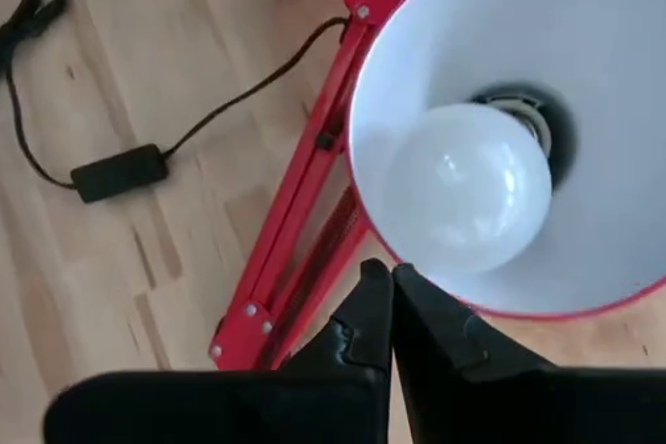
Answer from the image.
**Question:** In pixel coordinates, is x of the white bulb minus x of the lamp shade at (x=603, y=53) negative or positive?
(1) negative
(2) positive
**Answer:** (1) negative

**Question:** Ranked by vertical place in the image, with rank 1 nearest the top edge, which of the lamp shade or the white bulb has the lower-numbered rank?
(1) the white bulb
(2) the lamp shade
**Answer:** (2) the lamp shade

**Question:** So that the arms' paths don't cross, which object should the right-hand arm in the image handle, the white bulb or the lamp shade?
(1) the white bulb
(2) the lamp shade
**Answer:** (2) the lamp shade

